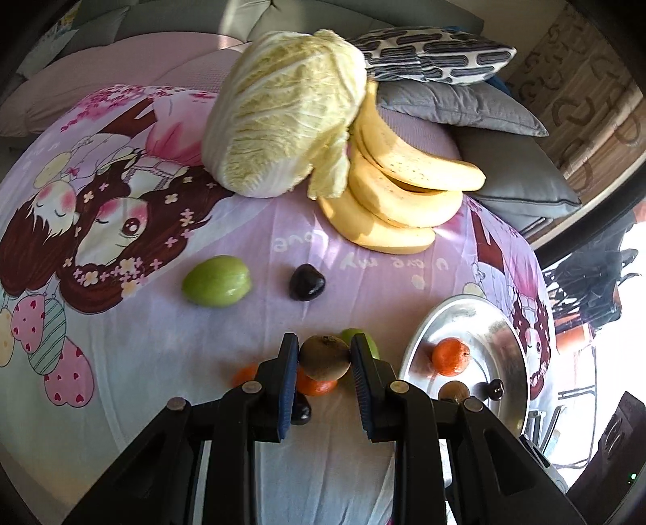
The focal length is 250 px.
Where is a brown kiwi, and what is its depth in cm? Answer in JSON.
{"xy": [324, 356], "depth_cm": 11.3}
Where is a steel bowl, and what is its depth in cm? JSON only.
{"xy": [467, 318], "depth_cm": 25.2}
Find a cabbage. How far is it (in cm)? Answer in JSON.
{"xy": [286, 106], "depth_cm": 12.6}
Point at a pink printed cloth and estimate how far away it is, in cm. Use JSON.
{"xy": [146, 210], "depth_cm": 18.8}
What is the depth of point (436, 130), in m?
0.46
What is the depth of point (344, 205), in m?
0.23
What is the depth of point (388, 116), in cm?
40.8
